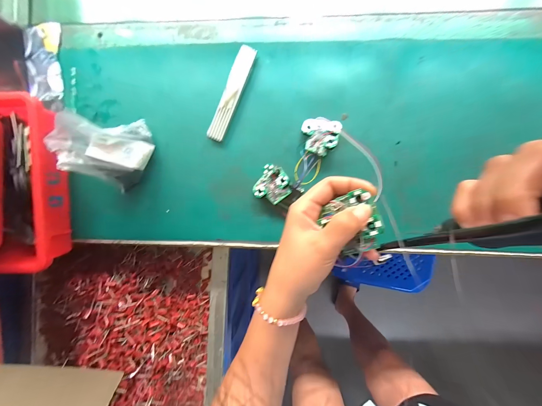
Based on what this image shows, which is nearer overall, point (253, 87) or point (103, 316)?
point (253, 87)

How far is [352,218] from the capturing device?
0.183m

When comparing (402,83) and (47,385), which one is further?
(47,385)

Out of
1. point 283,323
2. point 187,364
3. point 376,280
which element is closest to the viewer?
point 283,323

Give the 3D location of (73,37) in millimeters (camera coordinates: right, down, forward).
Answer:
(-297, -250, 348)

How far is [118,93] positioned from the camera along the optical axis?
1.135 feet

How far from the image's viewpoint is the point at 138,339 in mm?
400

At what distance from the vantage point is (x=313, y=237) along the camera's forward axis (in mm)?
195

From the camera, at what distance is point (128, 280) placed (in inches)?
16.52

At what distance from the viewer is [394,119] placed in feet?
1.109

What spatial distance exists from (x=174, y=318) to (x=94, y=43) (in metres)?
0.474

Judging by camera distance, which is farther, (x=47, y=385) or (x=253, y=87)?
(x=47, y=385)

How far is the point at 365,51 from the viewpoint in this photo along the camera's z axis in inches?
12.84

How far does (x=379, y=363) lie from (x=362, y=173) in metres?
0.576

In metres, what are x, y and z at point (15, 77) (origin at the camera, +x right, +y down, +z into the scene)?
(-0.388, -0.191, 0.351)

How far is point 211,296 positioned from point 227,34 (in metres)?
0.433

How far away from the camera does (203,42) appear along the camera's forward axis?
340 millimetres

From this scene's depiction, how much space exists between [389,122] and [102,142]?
404mm

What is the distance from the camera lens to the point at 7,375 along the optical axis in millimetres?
364

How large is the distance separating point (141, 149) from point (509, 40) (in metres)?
0.533

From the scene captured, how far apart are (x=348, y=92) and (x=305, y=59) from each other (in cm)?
7.9

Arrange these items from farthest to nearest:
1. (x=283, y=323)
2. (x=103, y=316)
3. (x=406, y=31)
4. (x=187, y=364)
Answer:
(x=187, y=364), (x=103, y=316), (x=406, y=31), (x=283, y=323)

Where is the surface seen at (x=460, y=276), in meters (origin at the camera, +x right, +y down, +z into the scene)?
(0.693, 0.271, 0.846)
